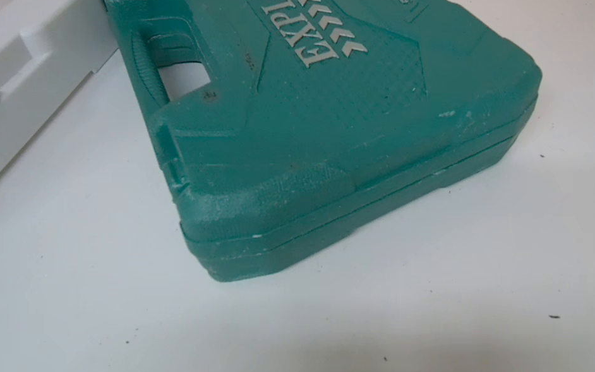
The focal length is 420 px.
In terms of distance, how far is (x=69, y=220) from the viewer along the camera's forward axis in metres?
0.232

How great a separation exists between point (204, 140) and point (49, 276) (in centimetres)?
9.7

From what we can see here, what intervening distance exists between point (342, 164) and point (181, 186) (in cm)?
6.3

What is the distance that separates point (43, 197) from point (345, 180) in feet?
0.541

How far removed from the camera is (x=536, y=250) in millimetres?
199

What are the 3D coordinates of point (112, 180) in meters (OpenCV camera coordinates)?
(-0.097, -0.003, 0.247)

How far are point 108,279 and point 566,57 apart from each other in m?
0.334

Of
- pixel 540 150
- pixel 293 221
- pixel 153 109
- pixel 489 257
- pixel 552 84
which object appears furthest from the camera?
pixel 552 84

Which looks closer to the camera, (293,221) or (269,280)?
(293,221)

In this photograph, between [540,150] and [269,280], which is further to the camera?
[540,150]

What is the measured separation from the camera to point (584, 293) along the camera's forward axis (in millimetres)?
184

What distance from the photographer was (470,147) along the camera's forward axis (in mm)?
199

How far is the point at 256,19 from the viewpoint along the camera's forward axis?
23.7cm

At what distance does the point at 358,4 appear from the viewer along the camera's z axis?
0.244m

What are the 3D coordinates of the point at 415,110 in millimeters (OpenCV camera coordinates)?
(55, -32, 188)

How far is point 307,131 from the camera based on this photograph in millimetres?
183

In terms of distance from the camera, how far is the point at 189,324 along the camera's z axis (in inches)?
7.55

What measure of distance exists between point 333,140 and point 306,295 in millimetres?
67

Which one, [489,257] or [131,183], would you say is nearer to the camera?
[489,257]

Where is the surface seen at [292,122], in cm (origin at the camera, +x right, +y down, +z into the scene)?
(-0.1, -2.6, 18.7)

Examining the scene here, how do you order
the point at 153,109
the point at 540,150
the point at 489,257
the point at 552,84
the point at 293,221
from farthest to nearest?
the point at 552,84 > the point at 540,150 > the point at 153,109 > the point at 489,257 > the point at 293,221

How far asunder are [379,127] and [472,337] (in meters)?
0.095

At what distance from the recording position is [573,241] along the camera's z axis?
0.201 meters
